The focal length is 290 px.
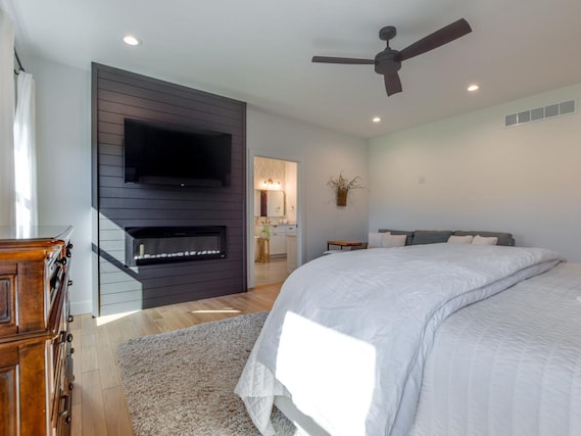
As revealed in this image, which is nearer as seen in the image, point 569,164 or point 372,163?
point 569,164

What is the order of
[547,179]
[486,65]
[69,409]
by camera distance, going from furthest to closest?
[547,179]
[486,65]
[69,409]

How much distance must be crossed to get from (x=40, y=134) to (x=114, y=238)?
1313mm

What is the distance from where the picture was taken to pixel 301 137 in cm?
504

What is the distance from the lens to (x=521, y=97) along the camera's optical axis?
389 centimetres

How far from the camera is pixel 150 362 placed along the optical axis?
7.19 ft

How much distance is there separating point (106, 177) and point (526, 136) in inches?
212

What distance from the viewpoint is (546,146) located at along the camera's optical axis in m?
3.73

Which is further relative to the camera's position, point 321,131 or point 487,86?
point 321,131

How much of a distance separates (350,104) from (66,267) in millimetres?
3939

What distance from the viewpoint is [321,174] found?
5.35 metres

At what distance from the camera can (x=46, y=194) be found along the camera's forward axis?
311 cm

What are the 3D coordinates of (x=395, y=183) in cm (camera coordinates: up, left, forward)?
(68, -206, 557)

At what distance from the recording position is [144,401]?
1748 millimetres

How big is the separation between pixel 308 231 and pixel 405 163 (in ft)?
7.38

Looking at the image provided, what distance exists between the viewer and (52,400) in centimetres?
71

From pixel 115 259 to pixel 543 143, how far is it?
5576mm

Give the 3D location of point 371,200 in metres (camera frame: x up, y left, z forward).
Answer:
(0.37, -1.70, 6.02)

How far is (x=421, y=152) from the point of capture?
16.9ft

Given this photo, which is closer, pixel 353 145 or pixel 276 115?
pixel 276 115

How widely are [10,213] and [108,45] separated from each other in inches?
74.7

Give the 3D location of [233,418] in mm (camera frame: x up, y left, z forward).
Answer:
(-1106, 314, 1597)

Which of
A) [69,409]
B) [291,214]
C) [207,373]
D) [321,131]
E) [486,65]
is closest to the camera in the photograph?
[69,409]
